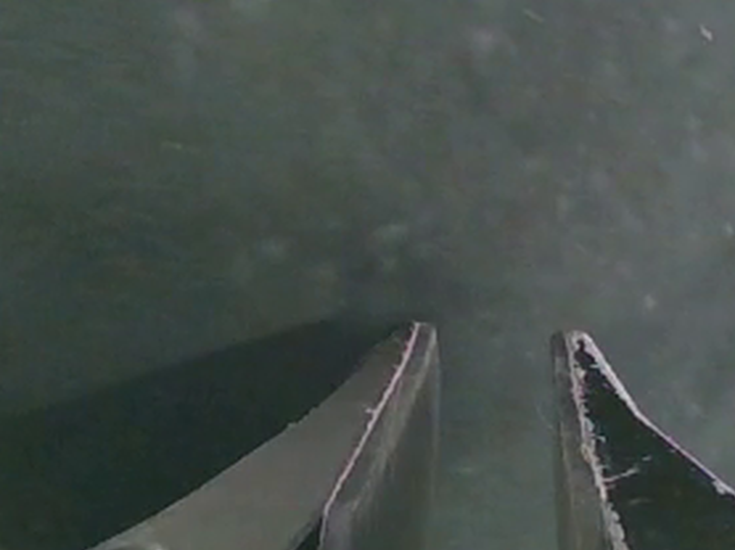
Input: closest to cam between the surface at 567,315 and the surface at 347,268?
a: the surface at 567,315
b: the surface at 347,268
Output: b: the surface at 347,268
Input: Is it the surface at 220,482 or the surface at 432,374 that's farther from the camera?
a: the surface at 220,482
b: the surface at 432,374
Output: b: the surface at 432,374
Input: Distance of the surface at 67,395 from the lens?
a: 11.6 in
b: 5.7 in
c: 47.7 in
d: 23.6 in
Output: b: 5.7 in
Input: Along the viewing direction, how far away is the surface at 162,464?
a: 8.8 in
b: 12.9 in
c: 6.0 in
Output: c: 6.0 in
Input: Along the viewing direction, how far away is the surface at 416,432?
a: 3.1 in
b: 9.9 in
c: 5.5 in
Output: c: 5.5 in
Input: The surface at 220,482 to the surface at 416,432, how far?
a: 2.0 in
b: 3.6 in
c: 6.6 in
Output: a: 2.0 in
Input: Judging from the image, how far is the surface at 67,395 from the surface at 347,268?
a: 3.2 in
b: 1.6 in
c: 2.3 in
d: 4.6 in
Output: b: 1.6 in
Input: Please compute the straight-line distance between the surface at 567,315 and the surface at 432,374.
a: 0.7 in
b: 1.5 in
c: 3.1 in
d: 6.7 in
Output: b: 1.5 in
